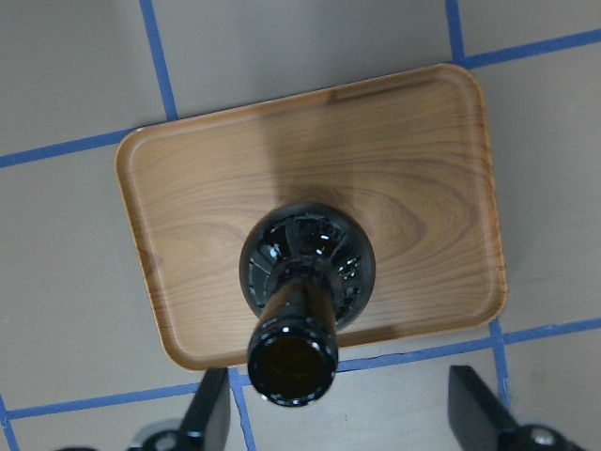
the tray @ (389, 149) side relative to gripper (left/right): Right
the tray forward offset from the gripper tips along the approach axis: 0.21 meters
